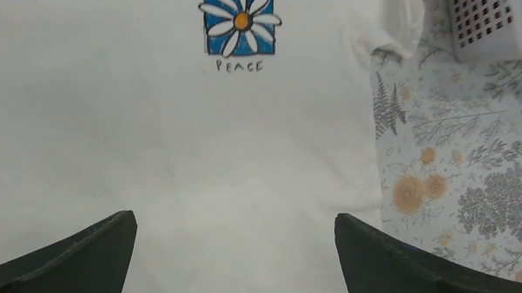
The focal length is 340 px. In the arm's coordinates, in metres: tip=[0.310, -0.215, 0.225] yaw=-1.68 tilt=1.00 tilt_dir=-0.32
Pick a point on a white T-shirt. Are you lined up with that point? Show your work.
White T-shirt: pixel (136, 89)
Spot straight below the gripper: (177, 215)
Error right in the image: about -0.041 m
Error up in the image: about 0.119 m
Image right, in the arm's axes = (cos(yaw), sin(yaw)) = (cos(-1.68), sin(-1.68)) = (-0.109, -0.994)
Image up, in the arm's axes = (-sin(yaw), cos(yaw)) = (0.994, -0.109)
Move = error right * image right + error up * image up = -0.041 * (-0.109, -0.994) + 0.119 * (0.994, -0.109) = (0.123, 0.028) m
Goal = tip + move = (0.310, -0.215) + (0.123, 0.028) = (0.433, -0.187) m
Distance to move = sqrt(0.123^2 + 0.028^2) = 0.126 m
Lined up (within 0.02 m)? 0.126 >= 0.02, so no
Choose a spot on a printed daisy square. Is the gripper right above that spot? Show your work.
Printed daisy square: pixel (241, 22)
Spot straight below the gripper: (177, 215)
Error right in the image: about 0.059 m
Error up in the image: about 0.198 m
Image right, in the arm's axes = (cos(yaw), sin(yaw)) = (cos(-1.68), sin(-1.68)) = (-0.109, -0.994)
Image up, in the arm's axes = (-sin(yaw), cos(yaw)) = (0.994, -0.109)
Move = error right * image right + error up * image up = 0.059 * (-0.109, -0.994) + 0.198 * (0.994, -0.109) = (0.190, -0.080) m
Goal = tip + move = (0.310, -0.215) + (0.190, -0.080) = (0.500, -0.295) m
Distance to move = sqrt(0.190^2 + (-0.080)^2) = 0.206 m
Lined up (within 0.02 m)? 0.206 >= 0.02, so no
